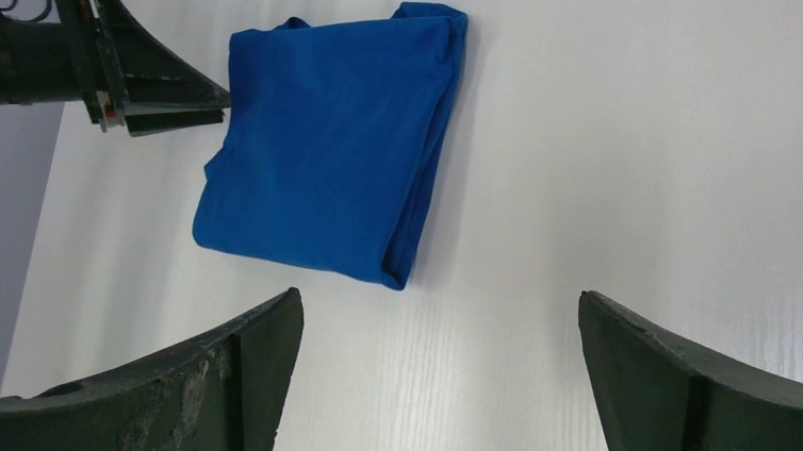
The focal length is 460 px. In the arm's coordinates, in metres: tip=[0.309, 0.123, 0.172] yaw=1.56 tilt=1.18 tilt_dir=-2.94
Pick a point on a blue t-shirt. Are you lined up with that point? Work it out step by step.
Blue t-shirt: pixel (320, 137)
Going straight down, the gripper lands at: (560, 329)
Offset right in the image: about -0.184 m
Offset up in the image: about 0.160 m
Image right, in the arm's axes = (cos(yaw), sin(yaw)) = (cos(1.56), sin(1.56)) = (0.011, 1.000)
Image up, in the arm's axes = (-sin(yaw), cos(yaw)) = (-1.000, 0.011)
Move = offset right * image right + offset up * image up = -0.184 * (0.011, 1.000) + 0.160 * (-1.000, 0.011) = (-0.162, -0.182) m
Target = tip + move = (0.309, 0.123) + (-0.162, -0.182) = (0.147, -0.059) m
Length of the move = sqrt((-0.162)^2 + (-0.182)^2) = 0.244 m
Lined up (within 0.02 m)? 0.244 >= 0.02, so no
